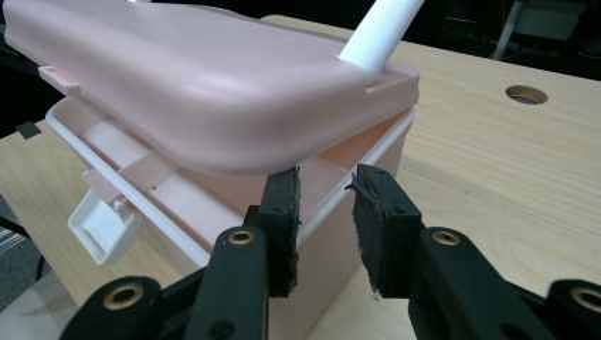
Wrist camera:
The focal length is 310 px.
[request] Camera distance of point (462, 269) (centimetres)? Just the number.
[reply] 5.9
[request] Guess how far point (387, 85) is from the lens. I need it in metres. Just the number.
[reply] 0.147
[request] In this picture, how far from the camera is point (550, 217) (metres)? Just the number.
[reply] 0.276
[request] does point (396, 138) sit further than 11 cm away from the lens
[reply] yes
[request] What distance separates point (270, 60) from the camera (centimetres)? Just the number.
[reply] 10.9
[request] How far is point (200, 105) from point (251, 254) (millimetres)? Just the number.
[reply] 45
